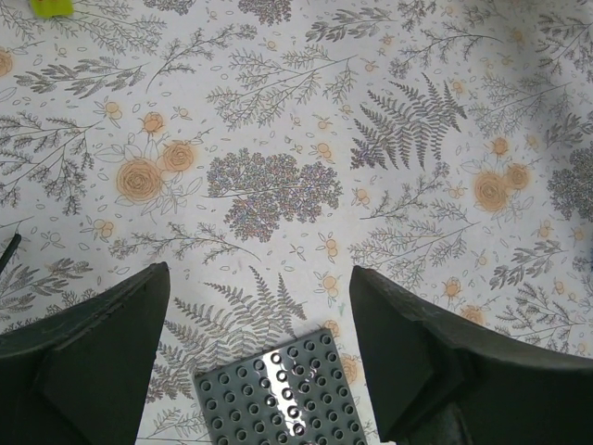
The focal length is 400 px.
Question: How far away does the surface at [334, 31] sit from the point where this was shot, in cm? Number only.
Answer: 42.8

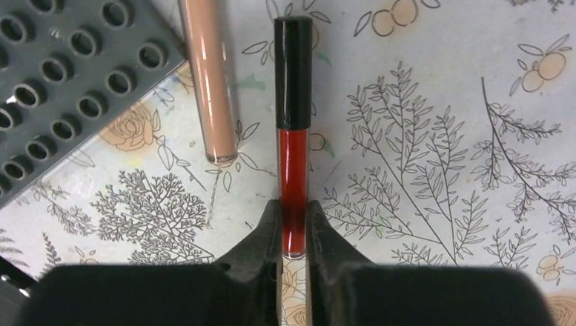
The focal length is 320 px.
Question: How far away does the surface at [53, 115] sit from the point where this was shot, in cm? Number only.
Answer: 12.6

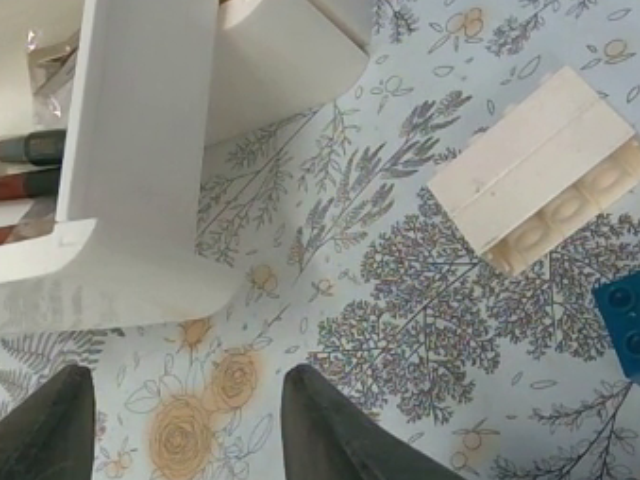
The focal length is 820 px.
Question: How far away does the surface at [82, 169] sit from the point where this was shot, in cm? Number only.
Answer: 26.1

